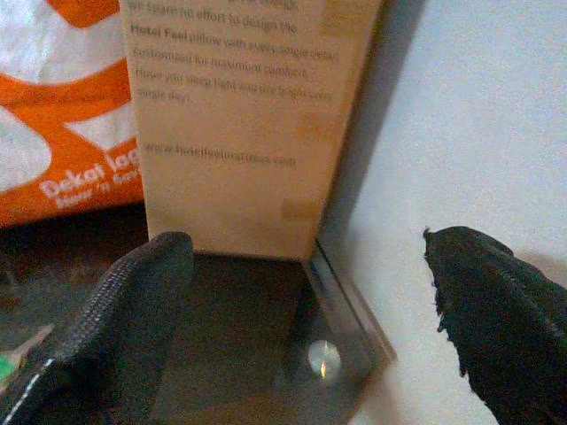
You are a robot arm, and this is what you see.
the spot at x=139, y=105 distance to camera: 0.269 meters
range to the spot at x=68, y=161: 0.320 meters
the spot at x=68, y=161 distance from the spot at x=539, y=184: 0.354 meters
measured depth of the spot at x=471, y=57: 0.220 meters
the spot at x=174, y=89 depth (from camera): 0.261 meters
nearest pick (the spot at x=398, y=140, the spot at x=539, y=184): The spot at x=539, y=184
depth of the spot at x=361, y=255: 0.366 meters
